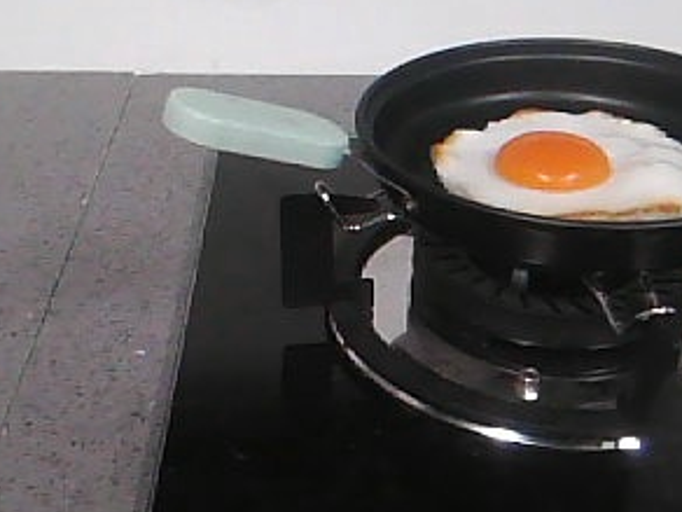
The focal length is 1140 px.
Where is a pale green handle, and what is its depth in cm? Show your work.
Pixel: (223, 122)
Opposite edges: (163, 109), (348, 149)
Size in pixels = √((348 - 163)² + (149 - 109)²) = 189 px
Actual size ≈ 6.4 cm
Distance = focal length · actual size / size in pixels = 1140 · 6.4 / 189 = 38.6 cm
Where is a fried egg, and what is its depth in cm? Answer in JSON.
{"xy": [545, 164], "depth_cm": 42.8}
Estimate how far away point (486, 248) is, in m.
0.389
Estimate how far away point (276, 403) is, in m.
0.422
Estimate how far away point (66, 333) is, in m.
0.467
